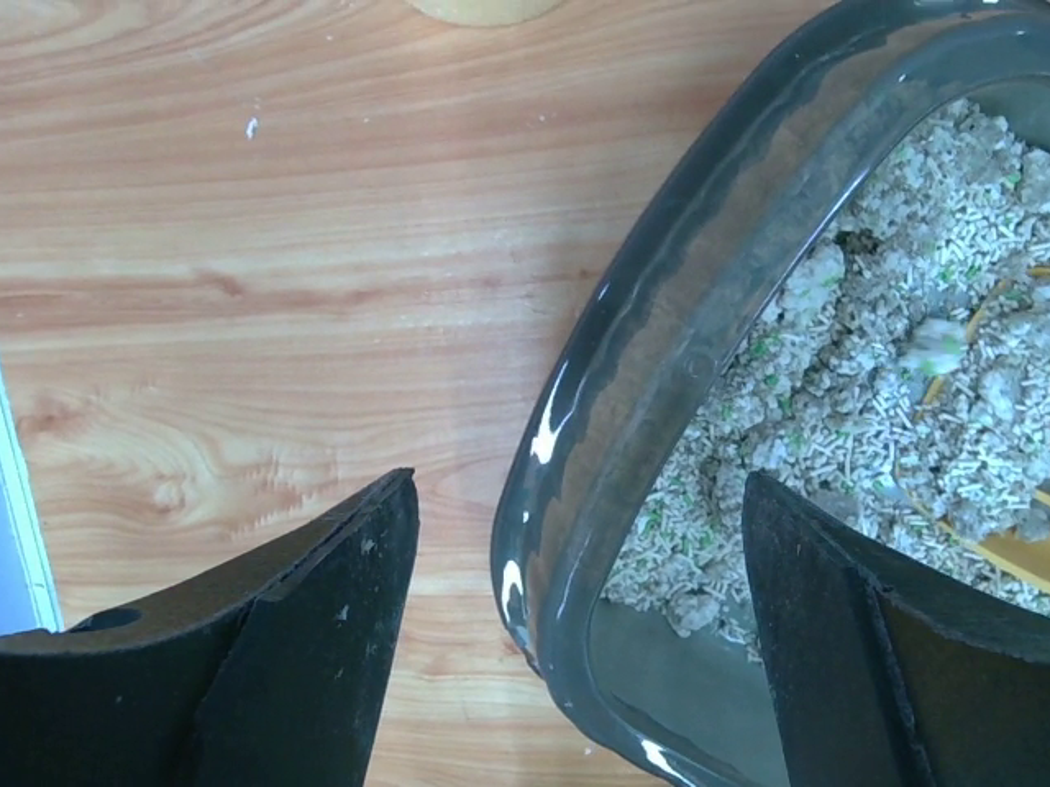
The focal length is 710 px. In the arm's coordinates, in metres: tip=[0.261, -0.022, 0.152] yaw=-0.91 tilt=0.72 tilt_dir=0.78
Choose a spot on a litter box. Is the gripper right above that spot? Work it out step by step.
Litter box: at (661, 696)
Spot straight below the gripper: (591, 450)
Gap right in the image: about 0.021 m
Gap up in the image: about -0.108 m
Image right, in the arm's axes = (cos(yaw), sin(yaw)) = (cos(-0.91), sin(-0.91)) = (0.614, -0.790)
Image up, in the arm's axes = (-sin(yaw), cos(yaw)) = (0.790, 0.614)
Move = gap right * image right + gap up * image up = 0.021 * (0.614, -0.790) + (-0.108) * (0.790, 0.614) = (-0.072, -0.083) m
New position = tip + move = (0.261, -0.022) + (-0.072, -0.083) = (0.189, -0.105) m
Length of the move = sqrt((-0.072)^2 + (-0.083)^2) = 0.110 m
Lined up (within 0.02 m)? 0.110 >= 0.02, so no
